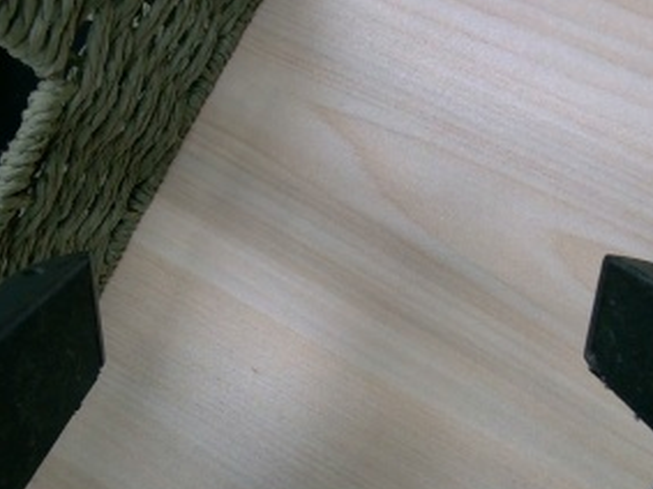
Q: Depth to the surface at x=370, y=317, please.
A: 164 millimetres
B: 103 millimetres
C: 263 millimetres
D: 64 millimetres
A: A: 164 millimetres
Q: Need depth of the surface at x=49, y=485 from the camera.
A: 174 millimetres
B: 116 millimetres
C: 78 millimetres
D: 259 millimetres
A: A: 174 millimetres
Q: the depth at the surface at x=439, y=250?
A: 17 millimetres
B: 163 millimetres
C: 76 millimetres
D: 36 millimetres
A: B: 163 millimetres
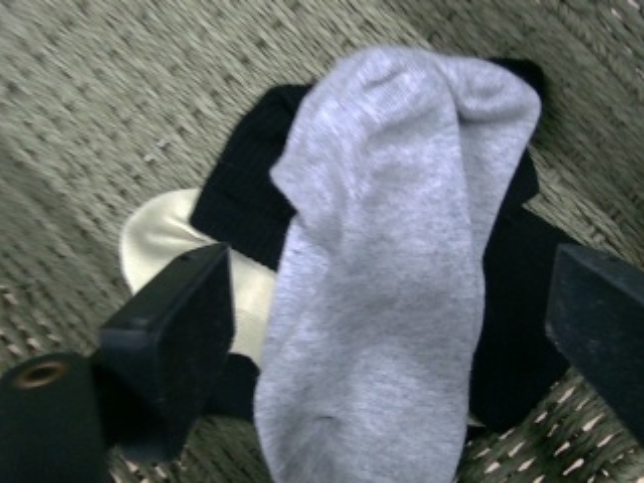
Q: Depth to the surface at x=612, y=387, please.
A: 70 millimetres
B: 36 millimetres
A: A: 70 millimetres
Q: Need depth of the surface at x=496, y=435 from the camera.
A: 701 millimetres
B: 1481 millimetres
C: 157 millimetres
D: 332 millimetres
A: C: 157 millimetres
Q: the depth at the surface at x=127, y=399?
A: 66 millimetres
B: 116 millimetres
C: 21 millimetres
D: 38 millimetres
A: A: 66 millimetres
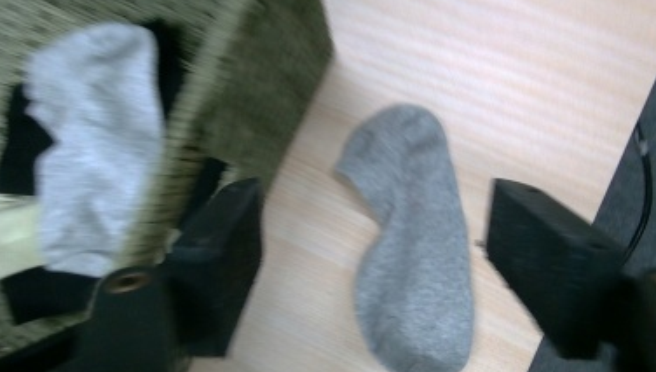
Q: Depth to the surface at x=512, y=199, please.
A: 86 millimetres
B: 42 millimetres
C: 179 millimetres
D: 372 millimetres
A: A: 86 millimetres
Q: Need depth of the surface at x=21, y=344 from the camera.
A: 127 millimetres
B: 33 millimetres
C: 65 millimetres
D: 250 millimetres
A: D: 250 millimetres
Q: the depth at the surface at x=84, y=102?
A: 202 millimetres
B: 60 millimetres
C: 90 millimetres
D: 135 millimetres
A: A: 202 millimetres
